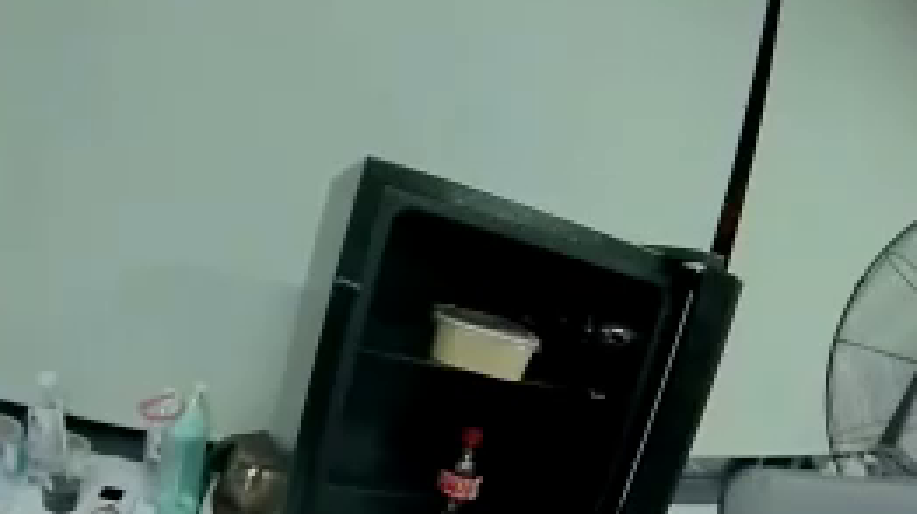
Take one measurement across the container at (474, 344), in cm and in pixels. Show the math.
Real span ≈ 10.3 cm
Edge pixels: (437, 332), (532, 356)
Span in pixels = √((532 - 437)² + (356 - 332)²) = 98 px
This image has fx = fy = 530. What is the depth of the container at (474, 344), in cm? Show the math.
Distance = focal length × real span / span in pixels = 530 × 10.3 / 98 = 55.7 cm
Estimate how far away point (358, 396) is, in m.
0.769
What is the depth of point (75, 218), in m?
0.817
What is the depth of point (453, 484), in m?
0.699
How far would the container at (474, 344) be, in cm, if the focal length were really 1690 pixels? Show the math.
Distance = focal length × real span / span in pixels = 1690 × 10.3 / 98 = 177.6 cm
